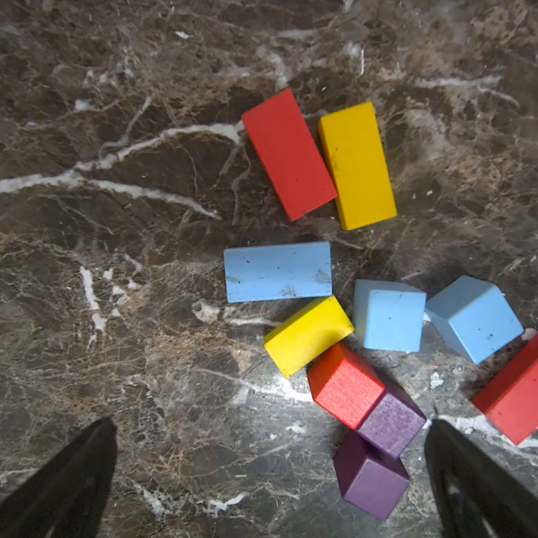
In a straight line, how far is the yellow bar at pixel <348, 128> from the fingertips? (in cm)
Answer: approx 14.3 cm
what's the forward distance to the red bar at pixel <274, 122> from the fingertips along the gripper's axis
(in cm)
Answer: Approx. 11.6 cm.
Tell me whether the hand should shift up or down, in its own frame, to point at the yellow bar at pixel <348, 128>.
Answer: Up.
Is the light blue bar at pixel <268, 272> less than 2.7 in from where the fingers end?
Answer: no
